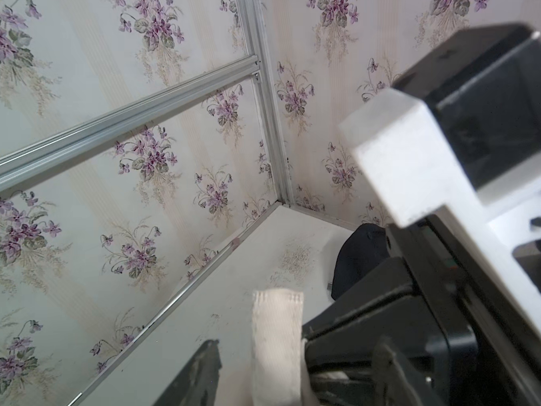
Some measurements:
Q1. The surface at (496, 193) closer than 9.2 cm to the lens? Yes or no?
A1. yes

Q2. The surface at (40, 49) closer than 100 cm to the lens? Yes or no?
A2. yes

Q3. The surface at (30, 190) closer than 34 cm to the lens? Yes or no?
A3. no

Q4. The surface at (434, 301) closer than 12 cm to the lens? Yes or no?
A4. yes

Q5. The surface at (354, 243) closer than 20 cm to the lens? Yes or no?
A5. no

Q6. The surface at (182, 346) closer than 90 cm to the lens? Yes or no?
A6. yes

